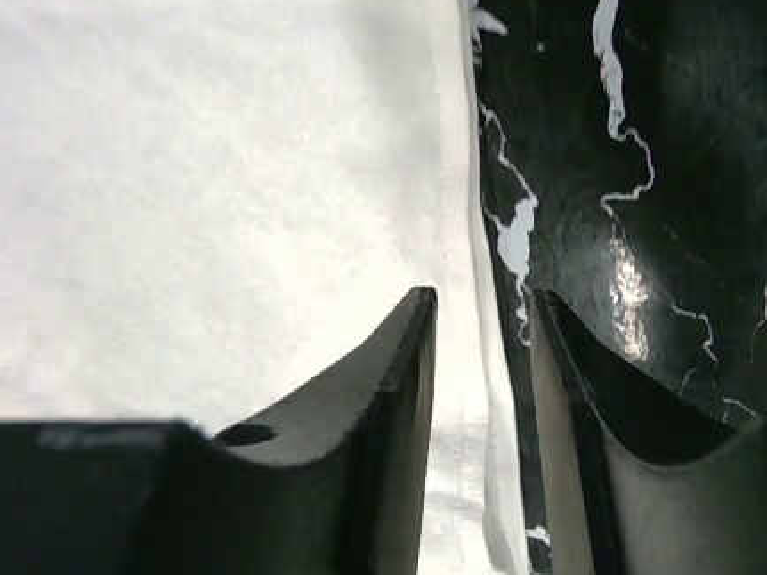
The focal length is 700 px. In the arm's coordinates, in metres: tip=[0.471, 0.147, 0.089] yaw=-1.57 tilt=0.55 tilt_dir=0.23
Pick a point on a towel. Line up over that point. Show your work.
Towel: at (180, 100)
Going straight down, the gripper lands at: (518, 195)
Error right in the image ≈ -0.109 m
Error up in the image ≈ 0.030 m
Image right, in the arm's axes = (cos(yaw), sin(yaw)) = (cos(-1.57), sin(-1.57)) = (0.001, -1.000)
Image up, in the arm's axes = (-sin(yaw), cos(yaw)) = (1.000, 0.001)
Move = error right × image right + error up × image up = -0.109 × (0.001, -1.000) + 0.030 × (1.000, 0.001) = (0.030, 0.109) m
Goal = tip + move = (0.471, 0.147) + (0.030, 0.109) = (0.501, 0.256) m
Distance to move = √(0.030² + 0.109²) = 0.113 m
Lined up before moving (within 0.02 m)? 0.113 ≥ 0.02, so no
